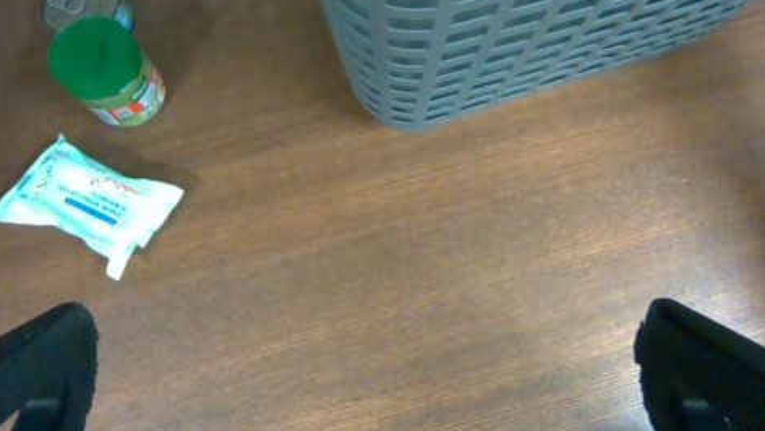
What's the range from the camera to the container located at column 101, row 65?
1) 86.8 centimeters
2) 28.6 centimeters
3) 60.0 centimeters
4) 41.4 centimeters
4

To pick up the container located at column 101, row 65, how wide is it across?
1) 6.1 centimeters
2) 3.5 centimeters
1

